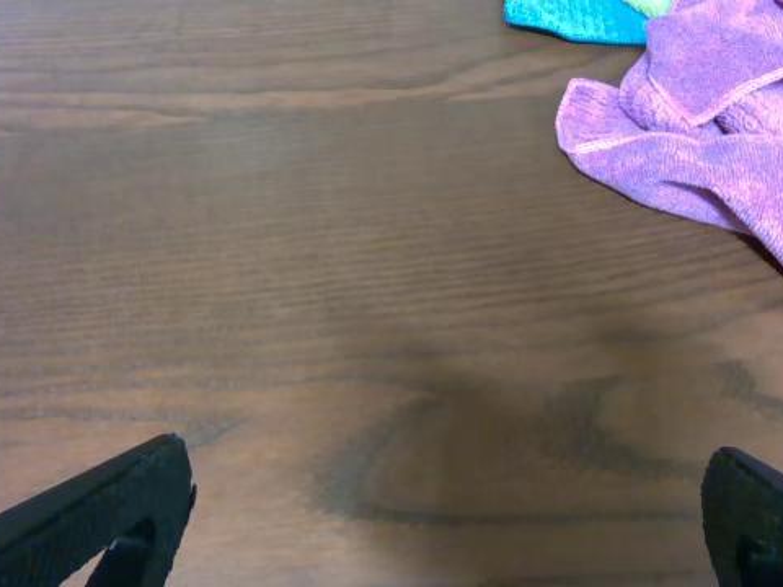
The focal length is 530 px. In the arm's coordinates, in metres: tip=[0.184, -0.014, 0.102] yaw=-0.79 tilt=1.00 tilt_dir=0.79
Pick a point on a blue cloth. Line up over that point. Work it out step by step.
Blue cloth: at (620, 26)
Spot straight below the gripper: (448, 556)
Error right in the picture: about 0.111 m
Error up in the picture: about 0.311 m
Picture right, in the arm's axes = (cos(yaw), sin(yaw)) = (cos(-0.79), sin(-0.79)) = (0.704, -0.710)
Picture up, in the arm's axes = (-sin(yaw), cos(yaw)) = (0.710, 0.704)
Move = error right * picture right + error up * picture up = 0.111 * (0.704, -0.710) + 0.311 * (0.710, 0.704) = (0.299, 0.140) m
New position = tip + move = (0.184, -0.014) + (0.299, 0.140) = (0.483, 0.126) m
Length of the move = sqrt(0.299^2 + 0.140^2) = 0.330 m
Lined up before the move (within 0.02 m)? 0.330 >= 0.02, so no
